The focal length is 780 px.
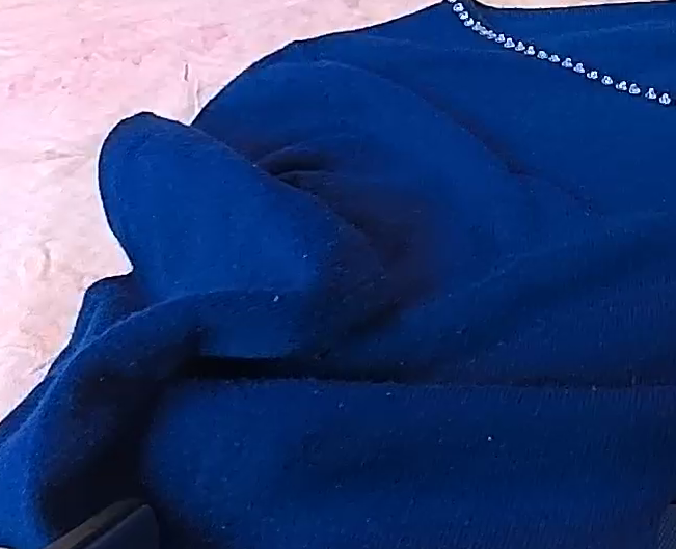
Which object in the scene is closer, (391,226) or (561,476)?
(561,476)

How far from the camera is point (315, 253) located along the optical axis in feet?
0.732

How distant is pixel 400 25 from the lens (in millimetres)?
387

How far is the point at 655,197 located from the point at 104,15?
40.3cm

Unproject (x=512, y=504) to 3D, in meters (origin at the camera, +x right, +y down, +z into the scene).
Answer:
(0.043, 0.057, 0.183)

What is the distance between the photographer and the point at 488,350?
0.731ft

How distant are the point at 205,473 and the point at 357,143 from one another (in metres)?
0.159

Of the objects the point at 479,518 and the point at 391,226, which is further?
the point at 391,226

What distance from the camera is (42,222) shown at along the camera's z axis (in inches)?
13.42

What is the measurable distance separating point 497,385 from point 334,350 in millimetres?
48

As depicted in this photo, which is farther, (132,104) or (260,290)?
(132,104)

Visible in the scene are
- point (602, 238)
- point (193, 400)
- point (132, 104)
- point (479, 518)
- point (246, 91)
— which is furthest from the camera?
point (132, 104)

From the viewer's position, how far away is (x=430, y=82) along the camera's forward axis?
340mm

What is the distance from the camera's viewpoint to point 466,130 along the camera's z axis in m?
0.304

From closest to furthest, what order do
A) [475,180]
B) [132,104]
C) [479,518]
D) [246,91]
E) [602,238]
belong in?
[479,518] → [602,238] → [475,180] → [246,91] → [132,104]

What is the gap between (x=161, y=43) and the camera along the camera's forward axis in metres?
0.449

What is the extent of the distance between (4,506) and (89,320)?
98mm

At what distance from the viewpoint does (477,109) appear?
12.49 inches

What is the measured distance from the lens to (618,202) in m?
0.259

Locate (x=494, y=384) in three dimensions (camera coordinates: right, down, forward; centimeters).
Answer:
(4.3, 3.0, 21.0)

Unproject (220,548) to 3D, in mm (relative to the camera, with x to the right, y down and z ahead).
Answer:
(-31, 70, 191)

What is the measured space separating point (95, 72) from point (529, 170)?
28.1 cm

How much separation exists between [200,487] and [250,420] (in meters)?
0.022
